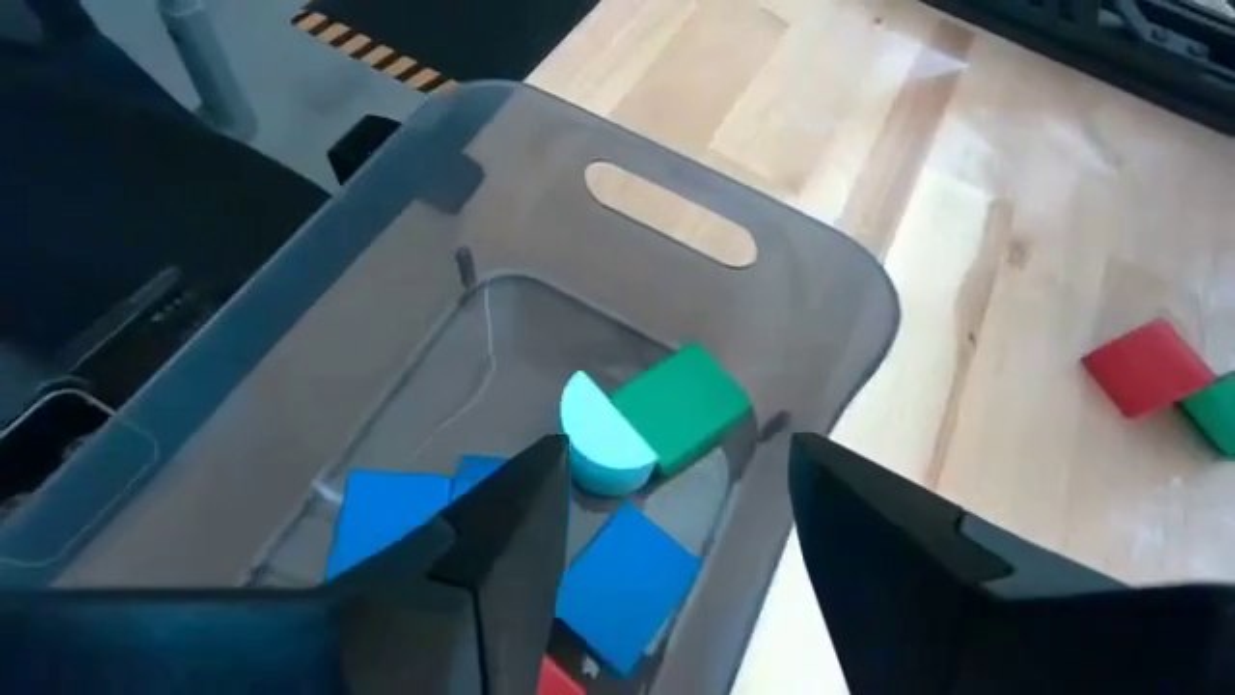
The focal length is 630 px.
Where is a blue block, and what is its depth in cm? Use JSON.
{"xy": [628, 580], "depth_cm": 17.1}
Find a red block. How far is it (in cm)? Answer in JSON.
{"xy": [1147, 367], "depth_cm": 24.2}
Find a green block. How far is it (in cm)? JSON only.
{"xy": [684, 402], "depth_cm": 20.0}
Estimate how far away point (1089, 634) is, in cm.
4.5
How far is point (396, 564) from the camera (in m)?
0.062
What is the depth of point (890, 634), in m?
0.073
